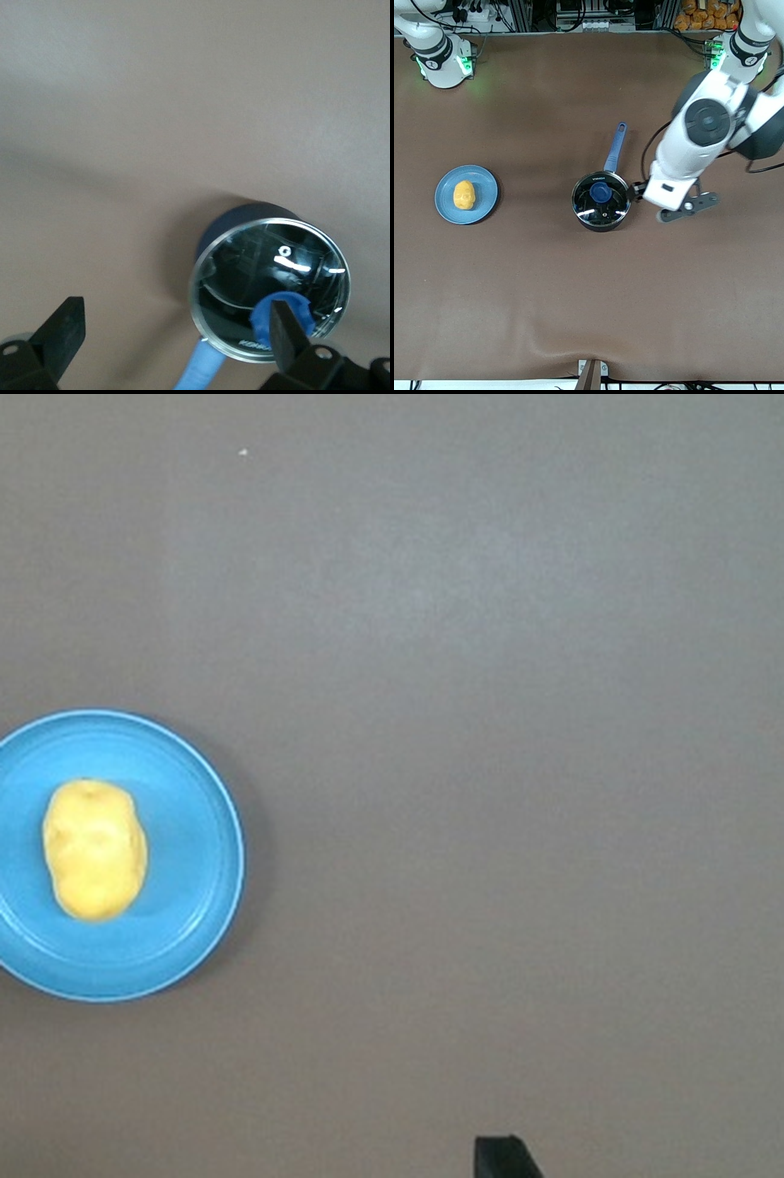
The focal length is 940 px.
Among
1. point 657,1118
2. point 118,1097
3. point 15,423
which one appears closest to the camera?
point 15,423

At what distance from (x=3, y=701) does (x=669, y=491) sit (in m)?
0.458

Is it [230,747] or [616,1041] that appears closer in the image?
[230,747]

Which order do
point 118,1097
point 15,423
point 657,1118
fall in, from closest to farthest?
1. point 15,423
2. point 118,1097
3. point 657,1118

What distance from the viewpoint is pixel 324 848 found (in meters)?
0.636

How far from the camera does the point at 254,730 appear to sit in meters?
0.621

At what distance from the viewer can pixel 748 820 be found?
2.195 ft

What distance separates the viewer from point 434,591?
62.6 centimetres

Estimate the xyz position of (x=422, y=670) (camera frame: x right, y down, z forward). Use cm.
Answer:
(1.9, -7.6, 63.1)

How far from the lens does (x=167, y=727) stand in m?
0.614

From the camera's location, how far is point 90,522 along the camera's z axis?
0.593 meters

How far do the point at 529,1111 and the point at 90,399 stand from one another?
0.568 m

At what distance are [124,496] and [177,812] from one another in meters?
0.209

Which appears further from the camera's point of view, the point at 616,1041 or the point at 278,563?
the point at 616,1041

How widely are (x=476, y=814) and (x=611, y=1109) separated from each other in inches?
9.26

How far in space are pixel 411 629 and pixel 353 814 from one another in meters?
0.129

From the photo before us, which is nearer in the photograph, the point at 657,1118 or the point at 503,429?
the point at 503,429

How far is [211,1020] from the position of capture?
25.18 inches

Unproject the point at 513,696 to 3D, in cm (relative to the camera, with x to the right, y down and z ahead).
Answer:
(7.8, -5.9, 64.0)

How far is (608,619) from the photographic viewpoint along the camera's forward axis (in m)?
0.642

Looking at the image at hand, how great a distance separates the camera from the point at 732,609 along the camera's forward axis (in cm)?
65.1

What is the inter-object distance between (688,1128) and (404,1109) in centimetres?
20.4

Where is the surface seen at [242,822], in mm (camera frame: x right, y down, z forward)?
(-102, 25, 627)
